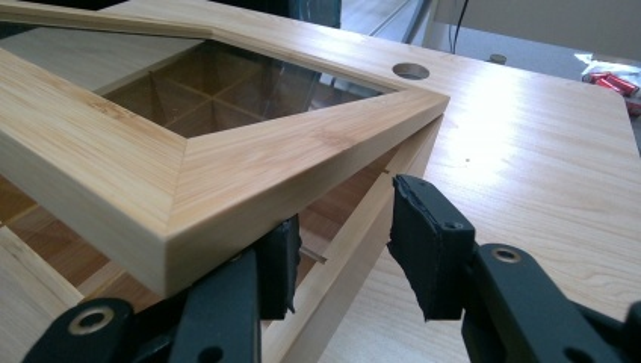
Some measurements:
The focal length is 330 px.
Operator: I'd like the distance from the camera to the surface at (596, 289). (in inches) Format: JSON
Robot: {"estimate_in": 8.6}
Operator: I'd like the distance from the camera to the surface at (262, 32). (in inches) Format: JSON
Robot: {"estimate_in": 20.5}
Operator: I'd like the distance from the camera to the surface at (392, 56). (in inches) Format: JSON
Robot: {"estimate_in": 18.5}
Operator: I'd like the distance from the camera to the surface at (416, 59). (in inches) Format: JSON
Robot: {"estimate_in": 18.2}
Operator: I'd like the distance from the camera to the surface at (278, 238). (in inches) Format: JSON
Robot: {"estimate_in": 2.9}
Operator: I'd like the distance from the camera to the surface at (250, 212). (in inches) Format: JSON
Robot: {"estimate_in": 2.7}
